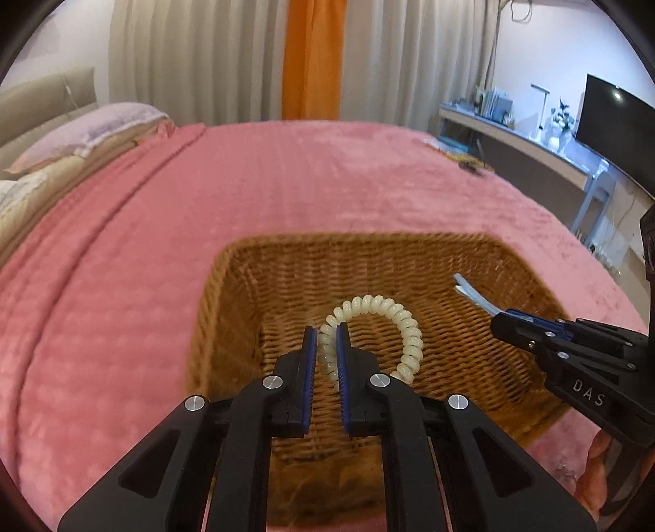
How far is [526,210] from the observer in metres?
0.487

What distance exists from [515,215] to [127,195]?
84.6cm

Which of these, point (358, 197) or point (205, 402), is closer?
point (205, 402)

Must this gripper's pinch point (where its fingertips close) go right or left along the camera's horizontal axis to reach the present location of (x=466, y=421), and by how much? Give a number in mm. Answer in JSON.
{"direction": "right", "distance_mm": 39}

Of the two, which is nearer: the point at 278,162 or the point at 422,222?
the point at 422,222

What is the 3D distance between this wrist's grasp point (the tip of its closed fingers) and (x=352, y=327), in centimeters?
7.3

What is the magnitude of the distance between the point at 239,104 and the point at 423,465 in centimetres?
192.8

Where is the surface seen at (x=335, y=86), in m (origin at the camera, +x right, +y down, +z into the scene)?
(0.061, -1.322, 1.452)

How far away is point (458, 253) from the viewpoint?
0.735 feet

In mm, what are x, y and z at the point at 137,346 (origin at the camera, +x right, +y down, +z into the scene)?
(-169, 67, 171)

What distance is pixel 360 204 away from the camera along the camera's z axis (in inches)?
15.07

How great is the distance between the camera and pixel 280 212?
0.349m

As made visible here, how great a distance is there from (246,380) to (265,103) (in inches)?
72.23

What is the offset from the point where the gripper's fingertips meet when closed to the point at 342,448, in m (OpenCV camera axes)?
(0.010, 0.078, 0.001)

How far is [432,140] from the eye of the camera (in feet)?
3.213

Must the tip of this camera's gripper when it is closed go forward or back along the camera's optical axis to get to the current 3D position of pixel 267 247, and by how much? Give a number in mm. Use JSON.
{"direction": "forward", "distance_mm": 64}

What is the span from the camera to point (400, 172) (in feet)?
1.738

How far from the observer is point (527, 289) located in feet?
0.619

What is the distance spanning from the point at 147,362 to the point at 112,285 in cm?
13.2

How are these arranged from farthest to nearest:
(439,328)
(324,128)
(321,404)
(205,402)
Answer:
1. (324,128)
2. (439,328)
3. (321,404)
4. (205,402)

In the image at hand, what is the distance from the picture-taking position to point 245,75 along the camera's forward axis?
1.261 meters

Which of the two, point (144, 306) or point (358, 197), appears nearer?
point (144, 306)

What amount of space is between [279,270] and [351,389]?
0.456ft

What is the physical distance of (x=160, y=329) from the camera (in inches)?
7.41

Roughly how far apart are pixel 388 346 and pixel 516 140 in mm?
1539

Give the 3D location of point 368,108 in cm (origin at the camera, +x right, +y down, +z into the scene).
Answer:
(31.6, -123.0, 160.6)

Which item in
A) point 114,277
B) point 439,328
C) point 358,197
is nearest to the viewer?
point 439,328
